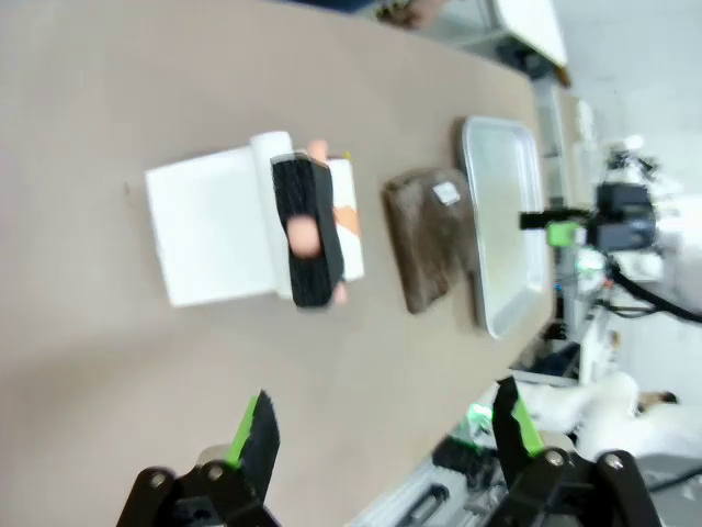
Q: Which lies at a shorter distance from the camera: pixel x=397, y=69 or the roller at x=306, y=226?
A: The nearer one is the roller at x=306, y=226.
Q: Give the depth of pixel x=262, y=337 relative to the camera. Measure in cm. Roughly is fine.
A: About 34 cm from the camera.
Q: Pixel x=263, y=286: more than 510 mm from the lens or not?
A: no
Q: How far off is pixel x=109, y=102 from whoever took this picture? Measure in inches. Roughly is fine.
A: I'd say 9 in.
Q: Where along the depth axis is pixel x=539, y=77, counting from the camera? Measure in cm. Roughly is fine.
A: It's about 285 cm away.
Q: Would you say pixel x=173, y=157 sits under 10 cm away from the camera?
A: no
